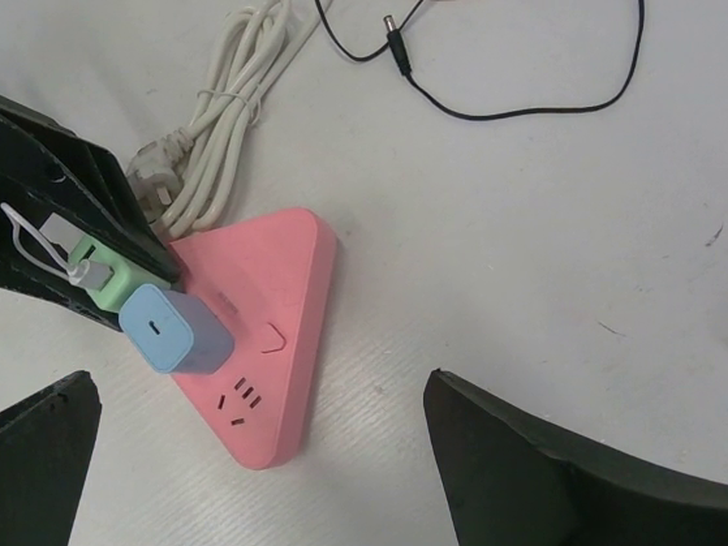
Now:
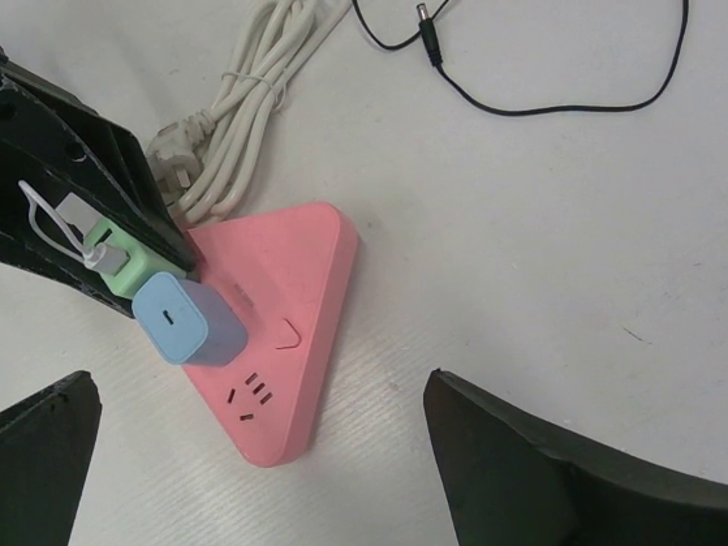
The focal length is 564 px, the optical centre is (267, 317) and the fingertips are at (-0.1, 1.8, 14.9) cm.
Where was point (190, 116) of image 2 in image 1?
[168, 135]
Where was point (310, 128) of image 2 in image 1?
[286, 140]
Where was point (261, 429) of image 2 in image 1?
[252, 433]
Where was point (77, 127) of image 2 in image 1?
[55, 148]
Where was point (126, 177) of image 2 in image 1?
[106, 194]
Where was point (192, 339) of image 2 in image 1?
[179, 348]
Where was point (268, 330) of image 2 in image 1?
[254, 335]
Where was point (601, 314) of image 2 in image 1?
[575, 310]
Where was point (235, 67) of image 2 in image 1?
[210, 84]
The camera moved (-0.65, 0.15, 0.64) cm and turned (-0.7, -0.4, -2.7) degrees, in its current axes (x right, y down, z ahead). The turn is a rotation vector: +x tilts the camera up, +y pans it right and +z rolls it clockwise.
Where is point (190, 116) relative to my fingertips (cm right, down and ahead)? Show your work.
In image 1: (168, 135)
Lens distortion: small
Corrected for the turn = (168, 135) rotated by (0.7, 0.4, 2.7) degrees = (181, 123)
Disparity in x = 181 - 190 = -9 px, too small to triangulate
Depth by eye ~ 33.9 cm
Right of the camera = (x - centre x) * depth / focal length = (190 - 267) * 33.9 / 564 = -4.6 cm
Down from the camera = (y - centre y) * depth / focal length = (116 - 317) * 33.9 / 564 = -12.1 cm
From the fingertips = (right, down, depth) - fingertips = (-4.6, -12.1, 33.9) - (-0.1, 1.8, 14.9) = (-4.5, -13.9, 19.0) cm
Between the fingers? no
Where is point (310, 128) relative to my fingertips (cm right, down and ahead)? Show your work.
In image 1: (286, 140)
Lens distortion: small
Corrected for the turn = (286, 140) rotated by (0.7, 0.4, 2.7) degrees = (299, 134)
Disparity in x = 299 - 310 = -11 px
Pixels from centre = 299 - 267 = 32 px
Depth = (focal length * move right - pixels from centre * move ahead) / disparity = (564 * (-0.65) - 32 * 0.64) / (-11) = (-366.6 - 20.48) / (-11) = -387.08 / (-11) = 35.2 cm
Right of the camera = (x - centre x) * depth / focal length = (310 - 267) * 35.2 / 564 = 2.7 cm
Down from the camera = (y - centre y) * depth / focal length = (128 - 317) * 35.2 / 564 = -11.8 cm
From the fingertips = (right, down, depth) - fingertips = (2.7, -11.8, 35.2) - (-0.1, 1.8, 14.9) = (2.8, -13.6, 20.3) cm
Between the fingers? no
